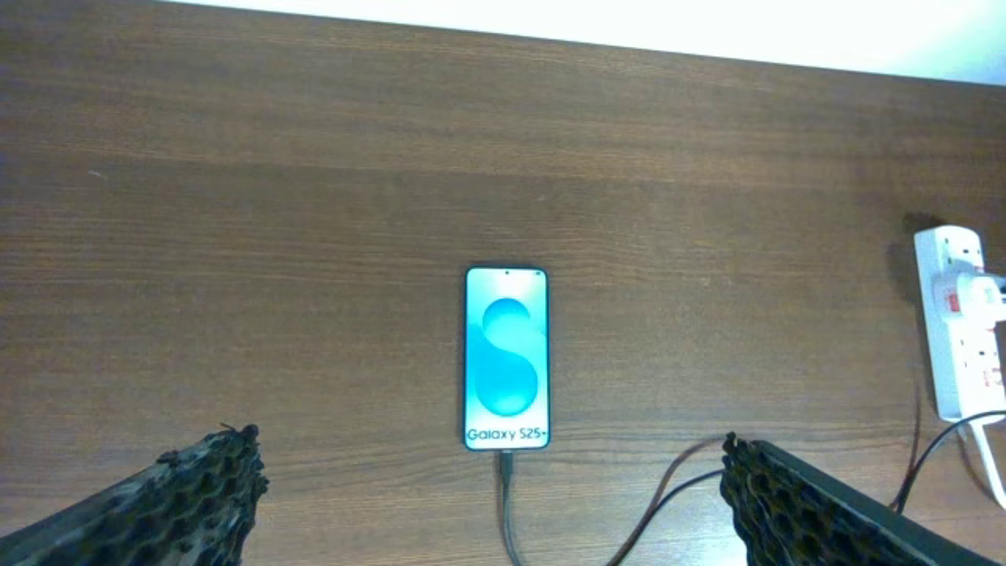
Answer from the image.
If the phone is struck on the side facing away from the white adapter, which way does it get knocked from the camera's view, left or right?
a. right
b. left
a.
With pixel columns counted from the left edge, is the centre column minus the white adapter's column positive or negative?
a. positive
b. negative
b.
A scanner reads this picture one horizontal line at a time, beginning with the bottom line. Which of the phone or the white adapter does it reach first?
a. the phone
b. the white adapter
a.
